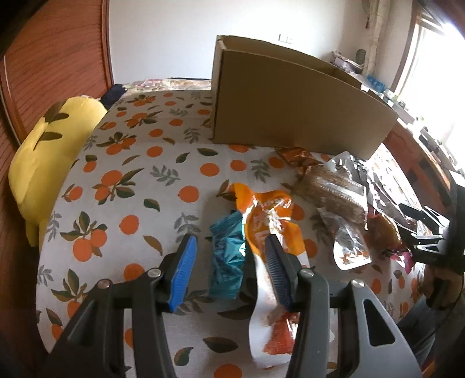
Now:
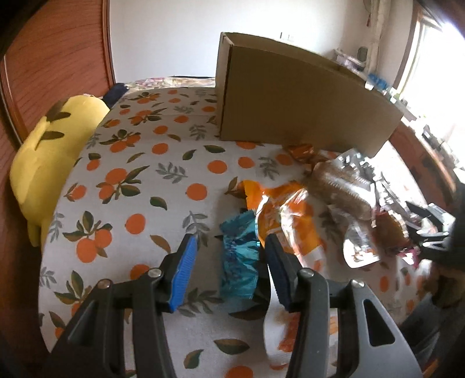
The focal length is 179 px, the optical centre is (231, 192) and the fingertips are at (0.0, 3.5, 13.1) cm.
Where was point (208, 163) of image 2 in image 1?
[201, 166]
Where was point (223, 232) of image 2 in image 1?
[213, 233]
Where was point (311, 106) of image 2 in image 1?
[303, 110]
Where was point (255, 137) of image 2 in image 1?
[248, 140]
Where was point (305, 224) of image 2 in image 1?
[292, 229]
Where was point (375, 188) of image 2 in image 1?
[368, 191]
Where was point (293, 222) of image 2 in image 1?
[281, 226]
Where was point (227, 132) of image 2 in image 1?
[220, 136]
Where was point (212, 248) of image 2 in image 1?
[202, 249]
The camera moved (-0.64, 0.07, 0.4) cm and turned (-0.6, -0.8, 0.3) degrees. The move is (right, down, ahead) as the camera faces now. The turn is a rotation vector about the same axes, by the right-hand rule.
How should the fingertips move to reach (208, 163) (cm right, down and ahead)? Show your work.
In image 1: (201, 166)
Lens distortion: small
With the camera's turn undone = (201, 166) rotated by (0.6, 0.8, -0.3) degrees = (203, 164)
Shift in x = 203 - 208 = -5 px, too small to triangulate
Depth by eye: about 19.5 cm
Right of the camera = (x - centre x) * depth / focal length = (208 - 231) * 19.5 / 179 = -2.5 cm
Down from the camera = (y - centre y) * depth / focal length = (163 - 192) * 19.5 / 179 = -3.2 cm
Offset = (right, down, depth) - fingertips = (-2.5, -3.2, 19.5) - (0.0, 3.5, 13.1) = (-2.5, -6.7, 6.4) cm
Would closing now pinch that exact spot? no
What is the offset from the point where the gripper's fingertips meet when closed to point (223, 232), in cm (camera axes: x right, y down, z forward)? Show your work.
In image 1: (213, 233)
Lens distortion: small
With the camera's turn undone = (213, 233) rotated by (0.6, 0.8, -0.3) degrees = (216, 231)
Shift in x = 216 - 223 = -7 px, too small to triangulate
Depth by eye: about 14.0 cm
Right of the camera = (x - centre x) * depth / focal length = (223 - 231) * 14.0 / 179 = -0.6 cm
Down from the camera = (y - centre y) * depth / focal length = (232 - 192) * 14.0 / 179 = 3.1 cm
Offset = (right, down, depth) - fingertips = (-0.6, 3.1, 14.0) - (0.0, 3.5, 13.1) = (-0.6, -0.4, 0.9) cm
Would closing now pinch that exact spot? maybe
